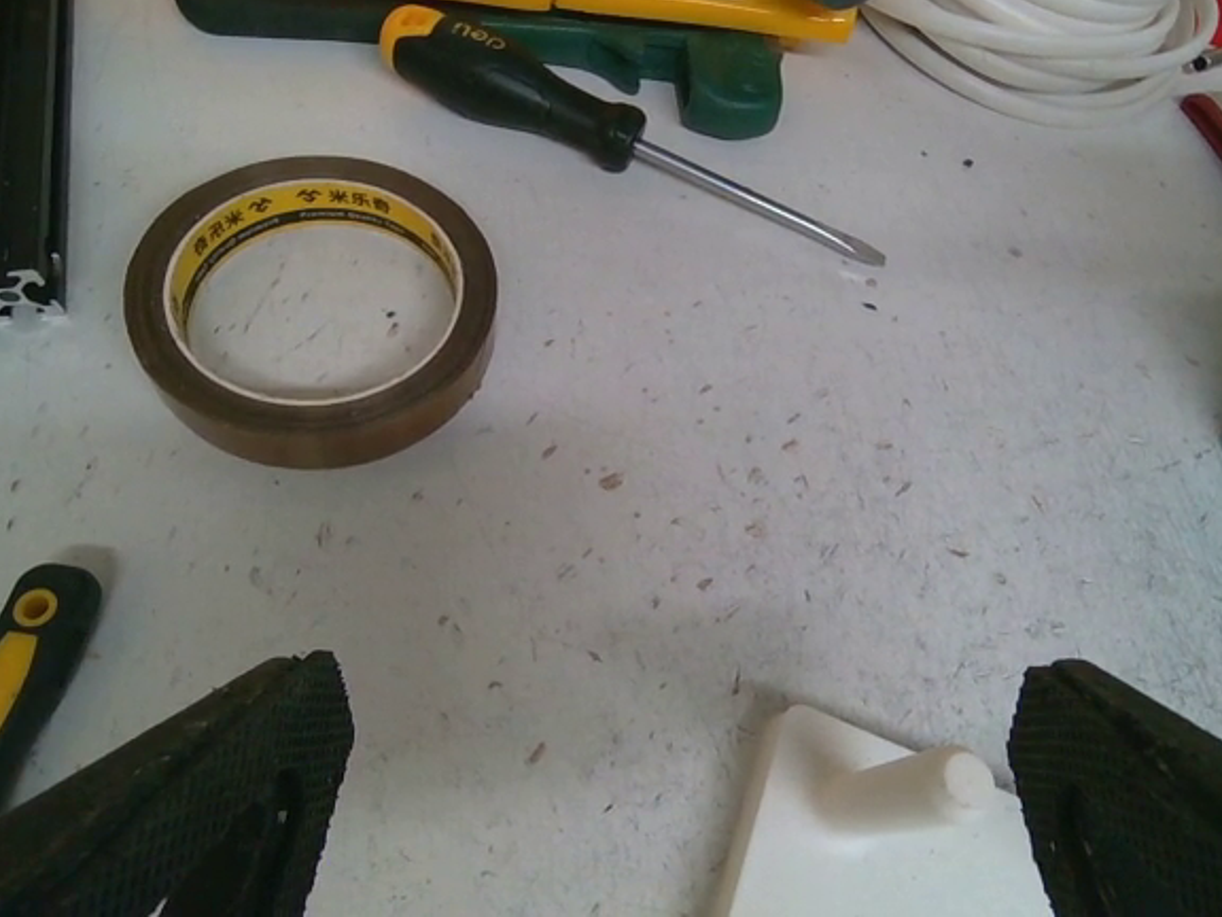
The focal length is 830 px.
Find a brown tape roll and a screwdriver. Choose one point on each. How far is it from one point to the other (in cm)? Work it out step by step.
Brown tape roll: at (257, 200), depth ≈ 24.7 cm
Screwdriver: at (442, 52), depth ≈ 28.2 cm
Offset across the image ≈ 7.5 cm
Depth offset = 28.2 − 24.7 = 3.5 cm
Distance = √(offset across the image² + depth offset²) = √(7.5² + 3.5²) = 8.3 cm
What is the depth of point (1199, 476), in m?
0.295
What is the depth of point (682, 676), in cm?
22.1
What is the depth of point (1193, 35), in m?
0.385
